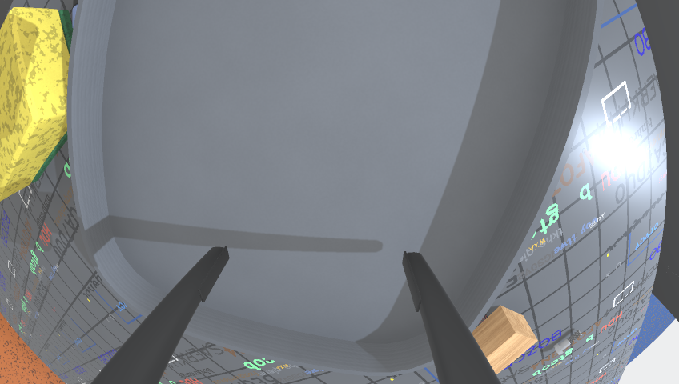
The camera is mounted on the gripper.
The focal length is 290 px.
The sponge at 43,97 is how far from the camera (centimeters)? 6 centimeters
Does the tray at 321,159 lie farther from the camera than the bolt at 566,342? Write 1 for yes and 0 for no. 0
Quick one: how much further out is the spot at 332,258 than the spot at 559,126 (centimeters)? 3 centimeters
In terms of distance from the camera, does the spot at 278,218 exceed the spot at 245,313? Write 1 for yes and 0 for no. 0
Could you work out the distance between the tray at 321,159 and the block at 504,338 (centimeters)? 12 centimeters
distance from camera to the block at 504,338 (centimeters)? 11 centimeters
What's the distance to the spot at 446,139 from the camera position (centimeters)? 9 centimeters
